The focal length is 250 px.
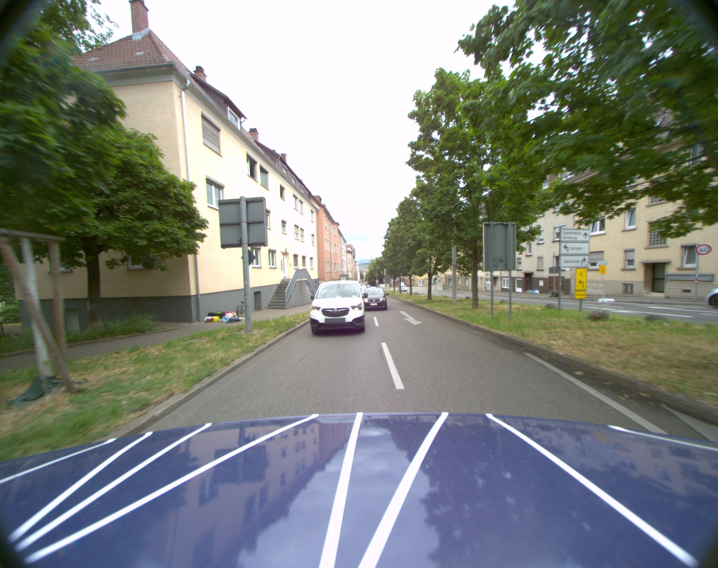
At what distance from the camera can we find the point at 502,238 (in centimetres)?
836

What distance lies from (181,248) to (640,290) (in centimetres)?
2779

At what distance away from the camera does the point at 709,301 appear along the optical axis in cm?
1204

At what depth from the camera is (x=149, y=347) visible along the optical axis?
7155mm

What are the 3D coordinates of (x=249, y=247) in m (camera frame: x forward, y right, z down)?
(8.07, -3.53, -1.25)

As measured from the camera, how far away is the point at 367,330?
375 inches

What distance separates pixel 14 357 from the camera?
5864mm

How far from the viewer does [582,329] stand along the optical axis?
7.55 meters

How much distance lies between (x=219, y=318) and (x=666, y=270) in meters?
27.3

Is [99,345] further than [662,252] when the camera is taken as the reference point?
No

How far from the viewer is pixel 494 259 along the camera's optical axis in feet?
27.3

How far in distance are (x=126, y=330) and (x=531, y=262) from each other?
35.8 m

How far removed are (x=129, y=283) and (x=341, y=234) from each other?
4568cm

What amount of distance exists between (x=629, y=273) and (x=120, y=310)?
31527mm

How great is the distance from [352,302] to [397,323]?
2940 mm

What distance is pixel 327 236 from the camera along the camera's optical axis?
112ft

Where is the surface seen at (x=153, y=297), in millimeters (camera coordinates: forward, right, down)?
(10311, -8454, 434)

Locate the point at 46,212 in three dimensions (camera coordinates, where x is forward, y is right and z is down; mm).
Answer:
(3218, -4013, -944)

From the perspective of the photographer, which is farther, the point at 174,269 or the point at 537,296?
the point at 537,296

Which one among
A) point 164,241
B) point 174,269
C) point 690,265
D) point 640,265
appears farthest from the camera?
point 640,265

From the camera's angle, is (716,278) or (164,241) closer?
(164,241)

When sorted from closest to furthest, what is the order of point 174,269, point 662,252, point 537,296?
point 174,269
point 662,252
point 537,296

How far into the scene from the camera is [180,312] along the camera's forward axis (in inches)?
405
